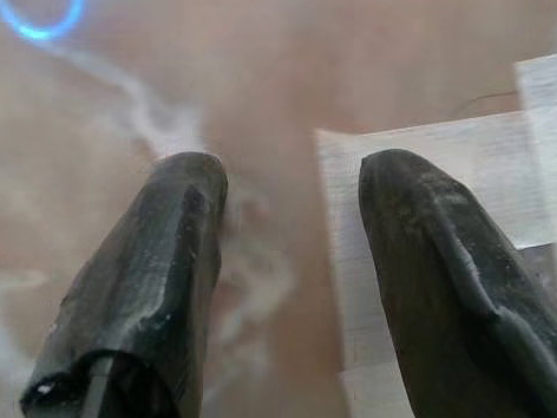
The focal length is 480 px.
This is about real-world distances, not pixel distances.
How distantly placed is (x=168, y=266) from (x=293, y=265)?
0.166 feet

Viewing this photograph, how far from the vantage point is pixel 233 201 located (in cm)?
10.8

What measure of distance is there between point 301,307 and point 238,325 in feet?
0.050

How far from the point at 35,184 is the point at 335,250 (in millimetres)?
70

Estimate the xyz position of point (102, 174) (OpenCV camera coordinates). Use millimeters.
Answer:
(-40, -8, 107)

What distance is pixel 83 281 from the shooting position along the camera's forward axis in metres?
0.063

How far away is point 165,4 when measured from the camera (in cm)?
10.3

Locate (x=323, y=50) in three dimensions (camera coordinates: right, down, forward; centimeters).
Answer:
(1.0, -3.6, 10.5)

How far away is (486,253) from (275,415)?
0.242 feet

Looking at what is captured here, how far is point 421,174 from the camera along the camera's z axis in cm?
9.4

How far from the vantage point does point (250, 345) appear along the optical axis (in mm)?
113

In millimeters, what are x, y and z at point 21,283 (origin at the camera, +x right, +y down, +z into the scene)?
(-60, 17, 111)

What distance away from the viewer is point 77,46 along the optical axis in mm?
105

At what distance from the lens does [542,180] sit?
0.352 feet

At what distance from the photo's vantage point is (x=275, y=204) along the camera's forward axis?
4.23 inches

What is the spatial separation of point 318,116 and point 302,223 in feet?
0.080

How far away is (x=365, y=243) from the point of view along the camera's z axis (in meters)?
0.108

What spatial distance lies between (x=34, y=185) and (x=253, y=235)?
0.051m
